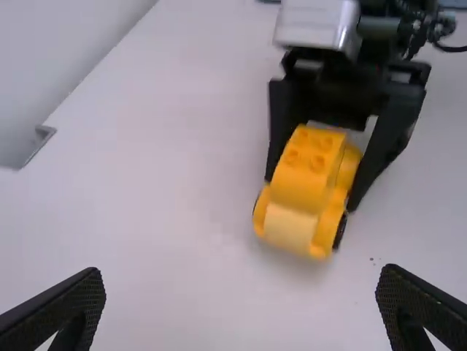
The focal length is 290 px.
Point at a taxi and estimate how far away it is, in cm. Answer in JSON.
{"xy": [304, 191], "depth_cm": 17.0}
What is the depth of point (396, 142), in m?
0.189
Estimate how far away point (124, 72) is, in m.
0.399
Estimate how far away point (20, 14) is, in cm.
33.3
